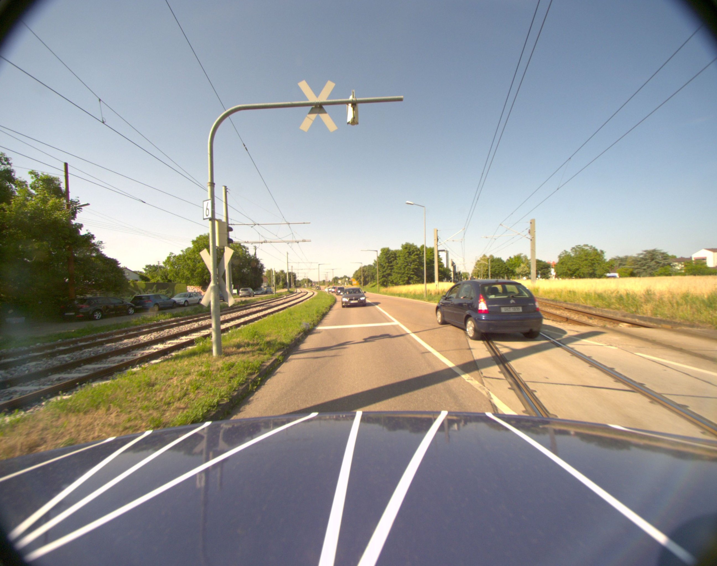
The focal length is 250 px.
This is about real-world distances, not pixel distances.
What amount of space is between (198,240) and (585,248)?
10540 centimetres

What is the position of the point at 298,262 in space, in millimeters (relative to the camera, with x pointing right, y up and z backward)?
(-15459, 5860, -62887)

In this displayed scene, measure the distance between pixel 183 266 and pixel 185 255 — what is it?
12.1 ft

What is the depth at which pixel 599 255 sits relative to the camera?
71902 millimetres

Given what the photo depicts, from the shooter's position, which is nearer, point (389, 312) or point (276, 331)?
point (276, 331)

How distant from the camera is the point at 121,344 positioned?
8865 mm

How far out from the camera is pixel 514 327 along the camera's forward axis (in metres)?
4.78

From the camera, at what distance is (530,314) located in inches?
187

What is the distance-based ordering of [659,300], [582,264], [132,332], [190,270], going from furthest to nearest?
[582,264], [190,270], [132,332], [659,300]

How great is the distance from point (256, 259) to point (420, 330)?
199ft

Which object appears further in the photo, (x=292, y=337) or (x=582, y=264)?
(x=582, y=264)

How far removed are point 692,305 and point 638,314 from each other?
1.85 m

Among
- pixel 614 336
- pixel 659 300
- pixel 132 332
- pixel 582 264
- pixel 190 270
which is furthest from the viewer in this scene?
pixel 582 264

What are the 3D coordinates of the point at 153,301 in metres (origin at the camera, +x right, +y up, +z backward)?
(-16.80, -1.29, -20.47)

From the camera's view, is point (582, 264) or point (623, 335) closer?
point (623, 335)

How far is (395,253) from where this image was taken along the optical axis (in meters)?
64.1

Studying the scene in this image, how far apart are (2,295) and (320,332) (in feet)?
78.8

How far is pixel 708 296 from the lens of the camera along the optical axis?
8080 mm

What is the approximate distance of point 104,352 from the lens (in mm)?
7695

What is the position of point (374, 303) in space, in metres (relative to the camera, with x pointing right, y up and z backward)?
(1.33, -1.54, -22.56)

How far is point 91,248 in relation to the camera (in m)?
17.6

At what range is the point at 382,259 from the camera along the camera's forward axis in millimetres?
64548

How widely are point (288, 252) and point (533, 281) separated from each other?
51901 mm
